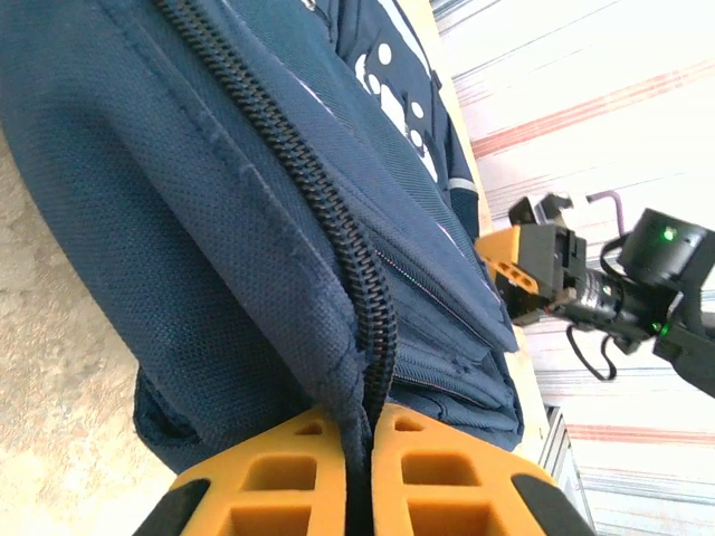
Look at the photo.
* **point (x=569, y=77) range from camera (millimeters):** 594
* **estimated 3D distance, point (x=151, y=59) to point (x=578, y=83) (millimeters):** 656
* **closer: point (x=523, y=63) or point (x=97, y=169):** point (x=97, y=169)
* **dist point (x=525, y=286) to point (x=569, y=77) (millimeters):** 396
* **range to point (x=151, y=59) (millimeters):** 73
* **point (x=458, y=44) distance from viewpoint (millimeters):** 660
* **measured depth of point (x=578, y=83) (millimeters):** 591
